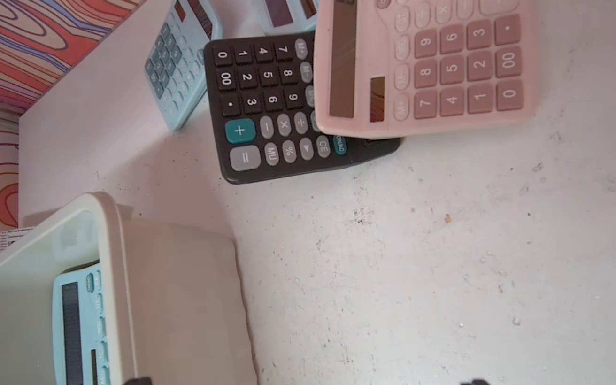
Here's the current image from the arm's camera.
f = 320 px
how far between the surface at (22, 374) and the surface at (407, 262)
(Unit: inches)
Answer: ~15.1 in
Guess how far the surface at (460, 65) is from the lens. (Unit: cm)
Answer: ~23.2 cm
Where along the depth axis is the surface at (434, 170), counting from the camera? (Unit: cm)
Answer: ~24.9 cm
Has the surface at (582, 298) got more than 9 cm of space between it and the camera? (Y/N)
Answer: Y
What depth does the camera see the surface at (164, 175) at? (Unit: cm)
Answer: ~42.4 cm
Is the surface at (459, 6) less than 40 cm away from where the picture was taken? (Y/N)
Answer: Y
